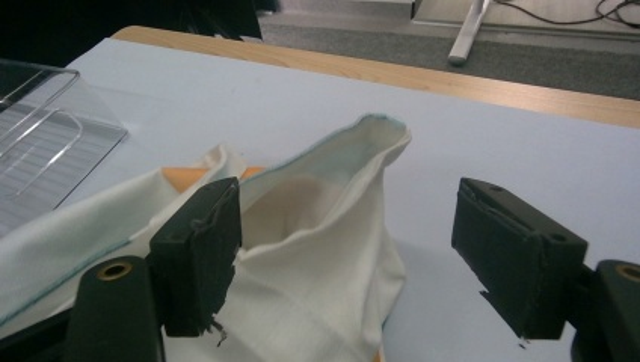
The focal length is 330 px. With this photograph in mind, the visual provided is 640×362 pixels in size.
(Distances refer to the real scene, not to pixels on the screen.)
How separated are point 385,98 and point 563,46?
4.555ft

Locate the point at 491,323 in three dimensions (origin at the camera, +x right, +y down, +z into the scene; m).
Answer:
(0.103, 0.086, 0.196)

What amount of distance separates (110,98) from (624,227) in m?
0.509

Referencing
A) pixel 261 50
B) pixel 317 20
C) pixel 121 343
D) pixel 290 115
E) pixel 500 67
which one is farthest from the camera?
pixel 317 20

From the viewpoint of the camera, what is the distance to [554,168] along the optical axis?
0.251 m

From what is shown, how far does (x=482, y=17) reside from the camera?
1.425 meters

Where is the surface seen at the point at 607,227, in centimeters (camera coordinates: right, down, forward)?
(19.4, 3.1, 22.0)

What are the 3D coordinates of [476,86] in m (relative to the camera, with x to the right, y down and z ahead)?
(0.165, -0.099, 0.344)

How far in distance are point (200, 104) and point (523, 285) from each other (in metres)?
0.361

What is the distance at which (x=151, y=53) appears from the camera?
44.8cm

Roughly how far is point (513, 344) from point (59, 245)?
284 mm

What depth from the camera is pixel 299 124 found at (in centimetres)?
32.2

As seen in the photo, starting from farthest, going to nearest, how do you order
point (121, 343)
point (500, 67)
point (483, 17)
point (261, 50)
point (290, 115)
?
point (483, 17) > point (500, 67) > point (261, 50) > point (290, 115) > point (121, 343)

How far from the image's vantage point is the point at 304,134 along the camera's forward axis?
313 millimetres

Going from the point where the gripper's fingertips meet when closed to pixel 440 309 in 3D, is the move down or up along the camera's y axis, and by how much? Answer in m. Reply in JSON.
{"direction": "down", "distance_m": 0.074}

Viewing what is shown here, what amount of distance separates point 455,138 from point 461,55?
1181 mm

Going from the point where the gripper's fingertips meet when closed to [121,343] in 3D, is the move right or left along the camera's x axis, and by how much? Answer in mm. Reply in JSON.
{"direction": "left", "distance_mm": 38}

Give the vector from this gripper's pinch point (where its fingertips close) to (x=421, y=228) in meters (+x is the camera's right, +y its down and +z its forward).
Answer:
(0.066, 0.028, 0.126)

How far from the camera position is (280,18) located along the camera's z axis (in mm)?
1719

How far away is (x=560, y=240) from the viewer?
0.216 feet

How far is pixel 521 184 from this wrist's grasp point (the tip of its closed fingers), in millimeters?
198

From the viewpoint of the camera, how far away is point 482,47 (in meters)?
1.346

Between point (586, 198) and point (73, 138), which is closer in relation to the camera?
point (586, 198)

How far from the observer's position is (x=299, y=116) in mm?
328

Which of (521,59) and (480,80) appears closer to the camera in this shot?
(480,80)

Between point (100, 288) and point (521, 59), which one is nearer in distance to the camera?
point (100, 288)

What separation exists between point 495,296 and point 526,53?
152.9 cm
